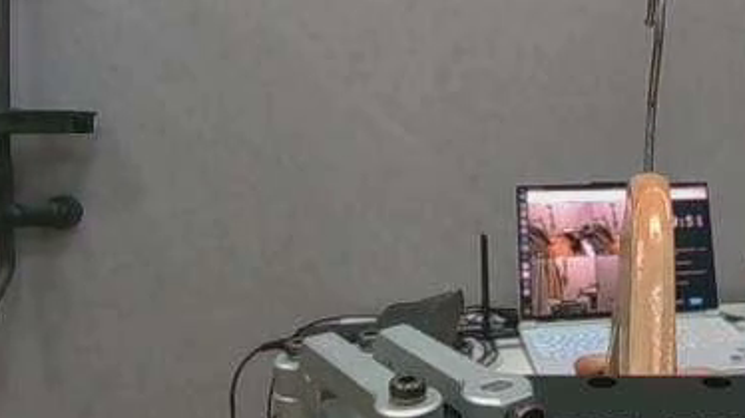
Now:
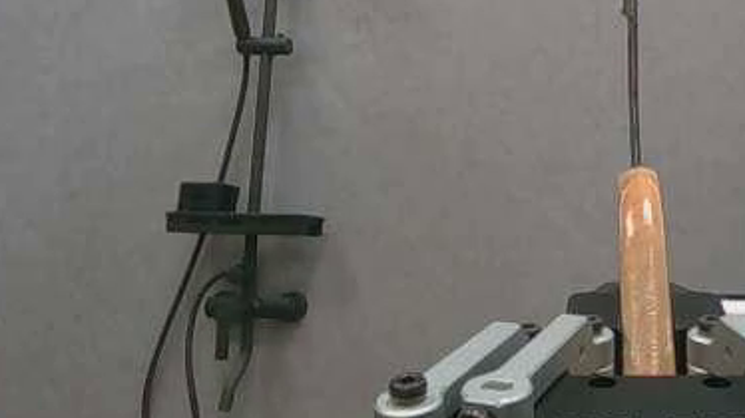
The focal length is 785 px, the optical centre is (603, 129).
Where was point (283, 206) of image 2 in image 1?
[41, 99]
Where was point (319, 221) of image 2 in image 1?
[89, 117]
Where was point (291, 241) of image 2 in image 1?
[55, 140]
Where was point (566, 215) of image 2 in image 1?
[378, 106]
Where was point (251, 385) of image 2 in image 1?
[19, 300]
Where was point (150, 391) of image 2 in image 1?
out of view
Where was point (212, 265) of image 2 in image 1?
out of view
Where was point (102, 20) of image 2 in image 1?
out of view
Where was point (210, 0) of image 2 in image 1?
out of view
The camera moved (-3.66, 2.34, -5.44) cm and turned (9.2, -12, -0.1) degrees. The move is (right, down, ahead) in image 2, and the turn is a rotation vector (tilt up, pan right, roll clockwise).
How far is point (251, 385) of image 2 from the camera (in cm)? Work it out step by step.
Match in image 1: (19, 300)
Lens distortion: too large to triangulate
Depth ≈ 157.4 cm
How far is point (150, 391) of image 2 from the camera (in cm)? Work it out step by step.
Match in image 1: out of view, so can't triangulate
Depth ≈ 157.7 cm
